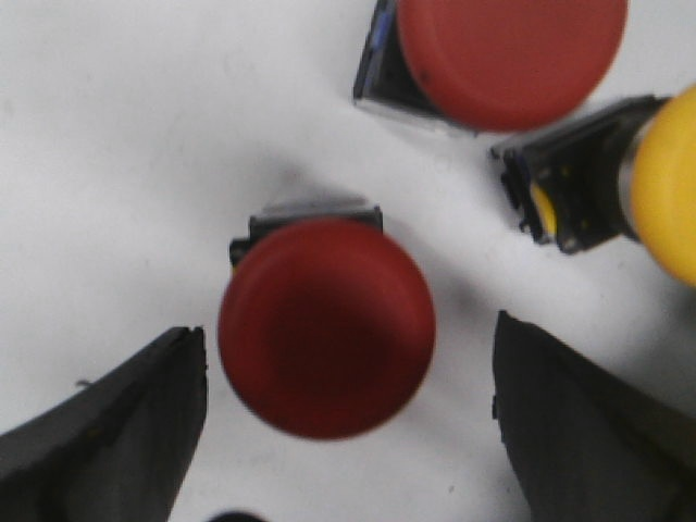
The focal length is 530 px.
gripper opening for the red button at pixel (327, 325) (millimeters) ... 38
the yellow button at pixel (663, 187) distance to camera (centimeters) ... 9.4
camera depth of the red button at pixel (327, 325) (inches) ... 3.6
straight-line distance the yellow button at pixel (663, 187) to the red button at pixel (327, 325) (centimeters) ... 6.3
